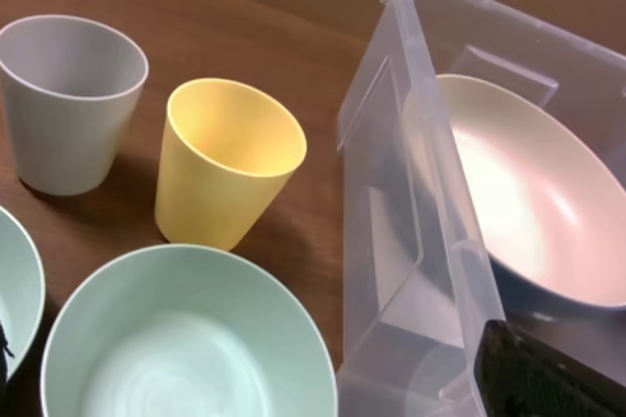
How far are you from the green bowl at pixel x=185, y=360? Measure from the fingertips. Round it.
16 centimeters.
How far must I translate sideways so my jaws align with the grey cup at pixel x=73, y=68? Round it.
Left by 10 centimeters.
How far are the fingers' ends from the yellow cup at pixel x=235, y=144? Round it.
21 centimeters.
